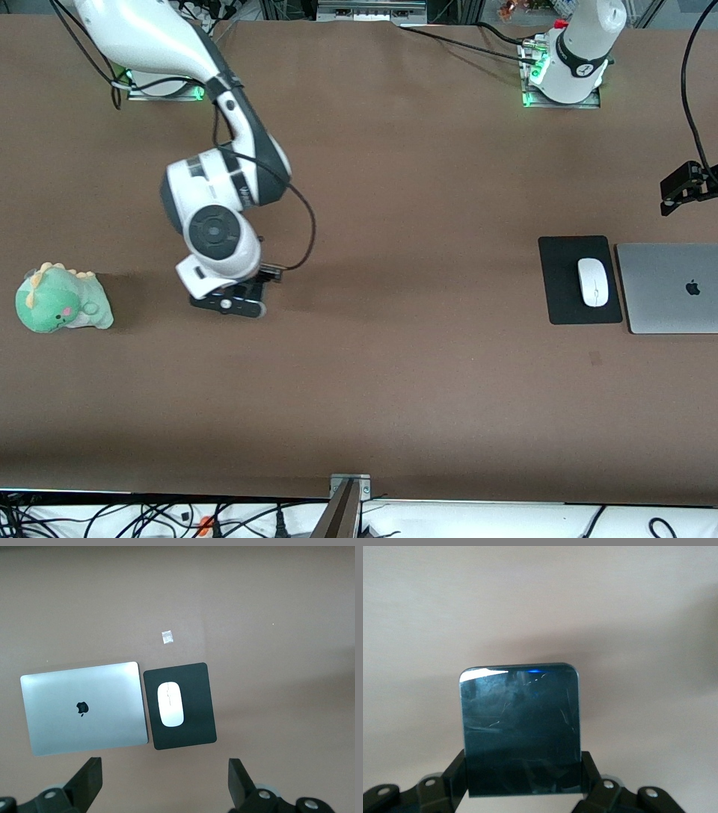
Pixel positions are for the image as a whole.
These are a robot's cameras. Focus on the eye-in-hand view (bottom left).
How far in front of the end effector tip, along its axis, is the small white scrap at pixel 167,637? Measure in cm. 38.4 cm.
